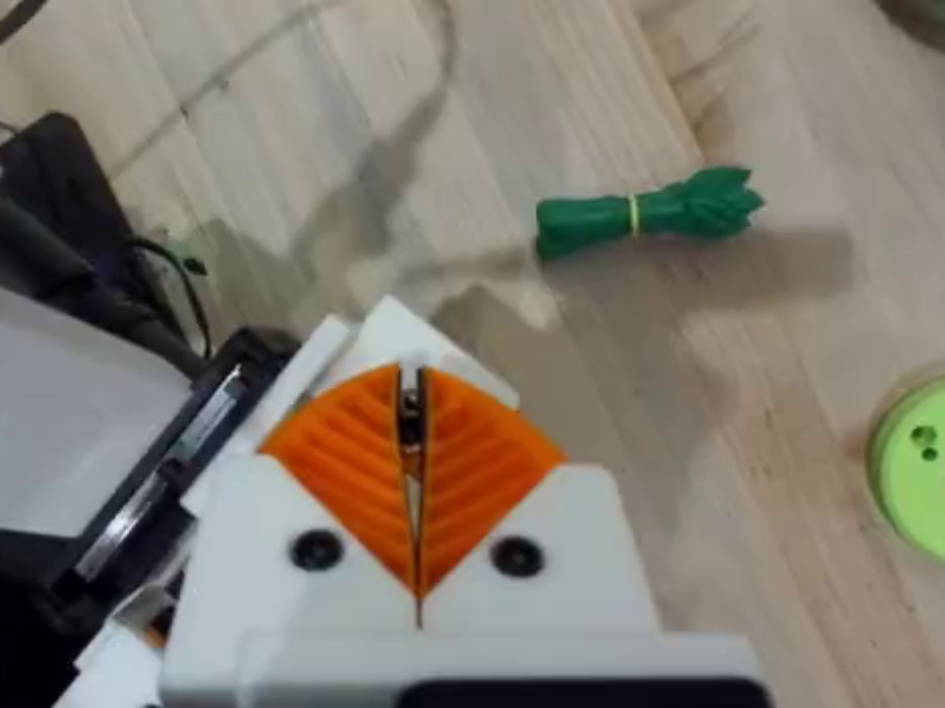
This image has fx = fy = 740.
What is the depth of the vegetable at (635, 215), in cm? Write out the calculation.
Real size ≈ 9.8 cm
Opposite edges: (536, 232), (760, 195)
Size in the image = √((760 − 536)² + (232 − 195)²) = 227 px
Depth = focal length × real size ÷ size in the image = 740 × 9.8 ÷ 227 = 31.9 cm
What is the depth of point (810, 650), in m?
0.37
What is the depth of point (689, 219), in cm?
33.6
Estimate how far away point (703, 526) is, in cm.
37.5
